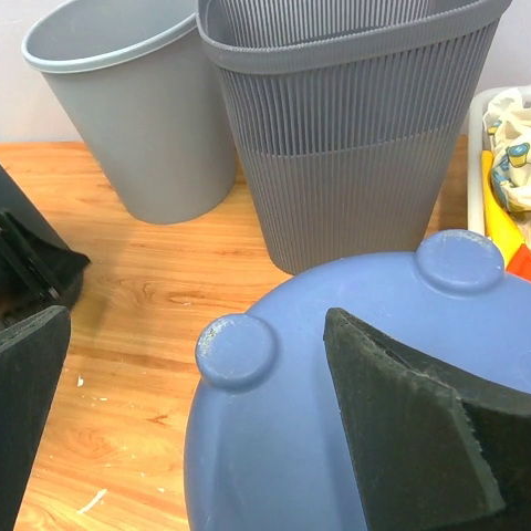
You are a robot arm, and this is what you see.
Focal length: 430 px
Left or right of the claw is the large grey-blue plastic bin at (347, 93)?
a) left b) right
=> b
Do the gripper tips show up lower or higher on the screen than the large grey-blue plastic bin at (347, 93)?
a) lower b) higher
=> a
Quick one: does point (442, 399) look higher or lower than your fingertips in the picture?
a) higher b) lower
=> b
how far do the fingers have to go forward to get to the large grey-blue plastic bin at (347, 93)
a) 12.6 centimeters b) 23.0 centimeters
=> b
